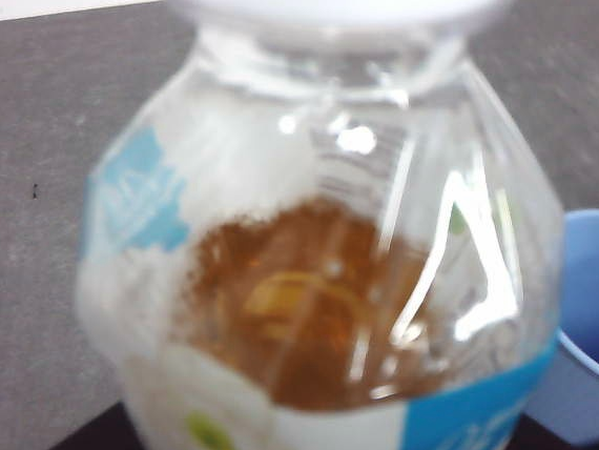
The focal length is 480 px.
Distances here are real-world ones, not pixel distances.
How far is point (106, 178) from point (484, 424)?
1.181 ft

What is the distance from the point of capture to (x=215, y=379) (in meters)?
0.099

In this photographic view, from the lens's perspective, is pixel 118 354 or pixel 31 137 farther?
pixel 31 137

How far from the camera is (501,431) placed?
0.238 feet

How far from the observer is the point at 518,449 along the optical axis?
0.068 m

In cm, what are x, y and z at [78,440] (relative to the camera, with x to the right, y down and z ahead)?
(-3.4, 3.3, 7.4)

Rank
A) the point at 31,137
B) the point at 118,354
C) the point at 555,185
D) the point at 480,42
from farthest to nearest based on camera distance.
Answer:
the point at 480,42 → the point at 31,137 → the point at 555,185 → the point at 118,354

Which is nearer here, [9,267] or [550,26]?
[9,267]

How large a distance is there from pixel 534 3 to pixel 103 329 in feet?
1.874

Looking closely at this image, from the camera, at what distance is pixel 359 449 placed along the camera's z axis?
12.4 cm

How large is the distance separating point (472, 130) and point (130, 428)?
0.395 metres

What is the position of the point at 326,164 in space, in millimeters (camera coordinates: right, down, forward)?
(22, -50, 394)

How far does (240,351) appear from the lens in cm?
25.0

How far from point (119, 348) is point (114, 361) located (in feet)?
0.144

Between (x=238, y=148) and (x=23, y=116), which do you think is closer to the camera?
(x=238, y=148)

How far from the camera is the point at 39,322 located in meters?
0.316

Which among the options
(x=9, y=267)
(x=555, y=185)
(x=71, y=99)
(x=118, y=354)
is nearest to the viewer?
(x=118, y=354)

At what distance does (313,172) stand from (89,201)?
0.580 feet

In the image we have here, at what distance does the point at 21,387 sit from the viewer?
0.949ft

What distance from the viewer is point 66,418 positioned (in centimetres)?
27.7

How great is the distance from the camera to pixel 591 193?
1.211 feet

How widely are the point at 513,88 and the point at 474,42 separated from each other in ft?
0.276

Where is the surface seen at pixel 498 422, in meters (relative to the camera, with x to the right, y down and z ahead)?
(0.032, 0.031, 0.076)
